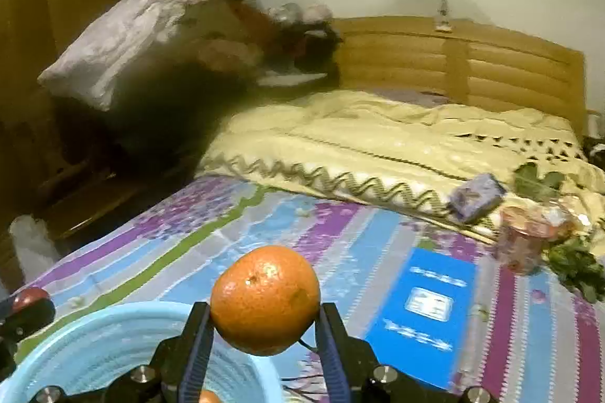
Which direction, left or right, would a camera pan that heads away from the red tomato at (30, 294)?
a) left b) right
Answer:
b) right
Cutting the photo along a vertical line between the red tomato at (30, 294) and the large orange at (265, 299), which half, left or right, would the red tomato at (30, 294) end up in?
a) left b) right
Answer:
a) left
If this scene were split into depth-ordered layers for compositing, would the layer for the red tomato at (30, 294) sit below the layer for the large orange at (265, 299)?
a) yes b) no
Answer:
a) yes
